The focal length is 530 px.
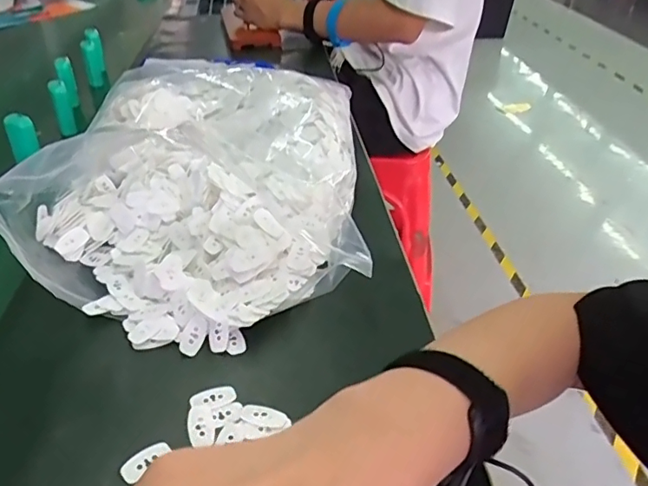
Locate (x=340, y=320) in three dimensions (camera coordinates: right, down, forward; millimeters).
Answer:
(14, 65, 447)

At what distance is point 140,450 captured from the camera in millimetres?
325

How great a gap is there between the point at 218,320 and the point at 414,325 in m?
0.17

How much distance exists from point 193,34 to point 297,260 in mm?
1107

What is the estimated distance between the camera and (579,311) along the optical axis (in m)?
0.32

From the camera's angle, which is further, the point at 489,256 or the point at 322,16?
the point at 489,256

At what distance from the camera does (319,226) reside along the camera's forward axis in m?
0.49

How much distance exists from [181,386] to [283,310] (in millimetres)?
103

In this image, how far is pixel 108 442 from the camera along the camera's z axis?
326 mm

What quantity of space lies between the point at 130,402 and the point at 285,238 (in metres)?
0.18

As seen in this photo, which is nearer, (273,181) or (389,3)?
(273,181)

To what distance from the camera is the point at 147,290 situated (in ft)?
1.41

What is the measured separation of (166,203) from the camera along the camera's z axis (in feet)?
1.60

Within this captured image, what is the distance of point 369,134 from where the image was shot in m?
1.12

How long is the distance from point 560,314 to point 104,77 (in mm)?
774

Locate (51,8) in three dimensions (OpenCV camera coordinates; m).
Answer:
(-0.659, -0.568, 1.257)

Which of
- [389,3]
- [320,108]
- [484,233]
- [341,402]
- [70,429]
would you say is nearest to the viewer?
[341,402]

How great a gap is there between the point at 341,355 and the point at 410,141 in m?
0.81

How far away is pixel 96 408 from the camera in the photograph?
343 millimetres

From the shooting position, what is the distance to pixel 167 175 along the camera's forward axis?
20.43 inches

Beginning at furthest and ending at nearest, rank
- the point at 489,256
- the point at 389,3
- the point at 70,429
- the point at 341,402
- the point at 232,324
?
the point at 489,256 > the point at 389,3 > the point at 232,324 > the point at 70,429 > the point at 341,402

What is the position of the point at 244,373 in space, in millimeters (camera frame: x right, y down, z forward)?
(-58, 95, 385)

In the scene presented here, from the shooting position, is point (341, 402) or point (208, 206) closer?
point (341, 402)
